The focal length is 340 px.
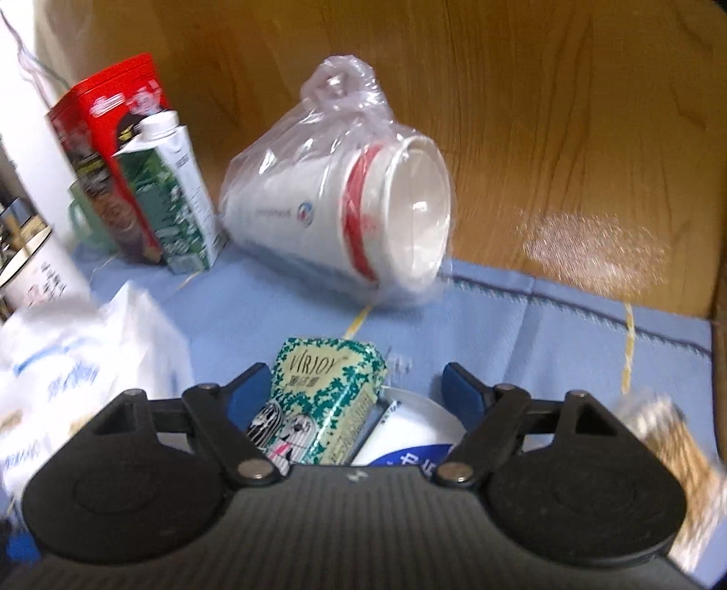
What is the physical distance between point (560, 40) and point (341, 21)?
0.15m

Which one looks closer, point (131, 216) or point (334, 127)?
point (334, 127)

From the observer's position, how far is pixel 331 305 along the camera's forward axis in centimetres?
20.6

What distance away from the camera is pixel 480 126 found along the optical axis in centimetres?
20.9

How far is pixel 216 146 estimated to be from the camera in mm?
314

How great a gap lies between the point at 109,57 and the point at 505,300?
494 mm

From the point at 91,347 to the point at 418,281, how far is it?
0.18 m

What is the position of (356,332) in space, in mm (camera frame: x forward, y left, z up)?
(188, -1, -22)

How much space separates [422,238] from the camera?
0.20 m

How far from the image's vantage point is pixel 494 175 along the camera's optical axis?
0.22 metres

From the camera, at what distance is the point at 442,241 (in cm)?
21.5

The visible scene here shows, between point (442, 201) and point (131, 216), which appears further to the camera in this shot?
point (131, 216)

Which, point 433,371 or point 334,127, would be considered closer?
point 433,371

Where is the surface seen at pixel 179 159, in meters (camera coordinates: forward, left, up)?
(0.218, 0.132, 0.101)

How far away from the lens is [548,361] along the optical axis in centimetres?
15.2

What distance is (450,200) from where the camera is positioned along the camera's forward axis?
0.749 ft

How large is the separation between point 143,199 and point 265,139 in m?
0.10

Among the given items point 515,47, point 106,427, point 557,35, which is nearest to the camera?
point 106,427

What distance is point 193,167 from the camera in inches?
9.32

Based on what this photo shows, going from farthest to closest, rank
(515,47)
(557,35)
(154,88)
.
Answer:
1. (154,88)
2. (515,47)
3. (557,35)

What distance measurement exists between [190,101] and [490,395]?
0.37 meters

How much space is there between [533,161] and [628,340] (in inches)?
5.44

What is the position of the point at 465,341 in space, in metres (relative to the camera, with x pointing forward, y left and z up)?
(0.171, -0.058, -0.026)
